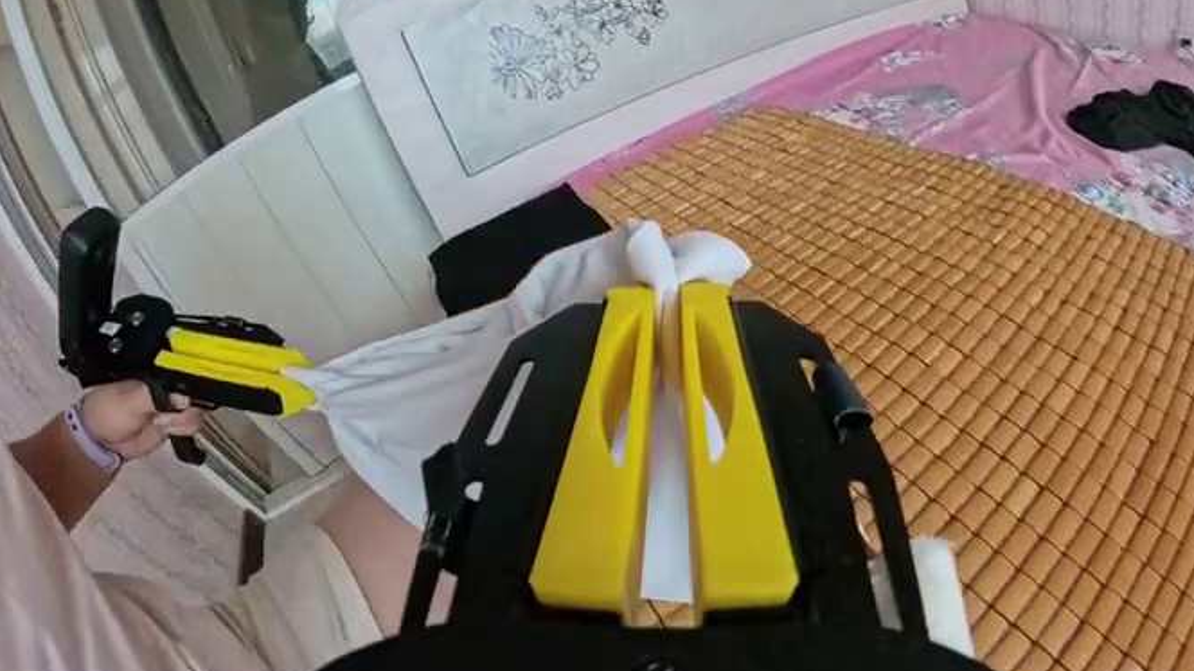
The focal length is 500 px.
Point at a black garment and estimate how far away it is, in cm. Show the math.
Location: (495, 258)
Opposite edges: (435, 288), (593, 211)
Size in pixels = √((593 − 435)² + (288 − 211)²) = 176 px
Physical size ≈ 31.7 cm
Depth = focal length × physical size / size in pixels = 500 × 31.7 / 176 = 90.1 cm
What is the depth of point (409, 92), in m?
0.912
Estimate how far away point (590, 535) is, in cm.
6.4
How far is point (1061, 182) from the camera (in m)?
0.681
